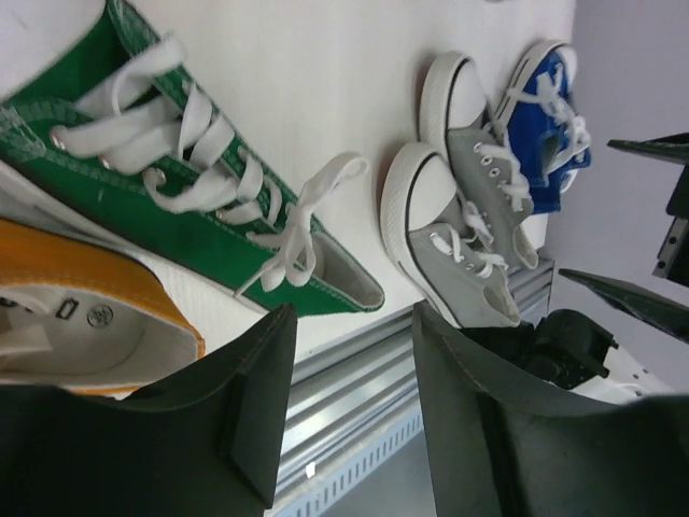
Please determine whether the grey shoe at x=434, y=231 is within 9.6 cm of the gripper's fingertips in straight-line distance. Return a boolean.

false

Seen in the photo, is the grey shoe at x=434, y=231 positioned left or right of the green shoe at x=149, y=171?

right

would the grey shoe at x=434, y=231 travel farther from the camera or closer to it on its way to the green shoe at x=149, y=171?

closer

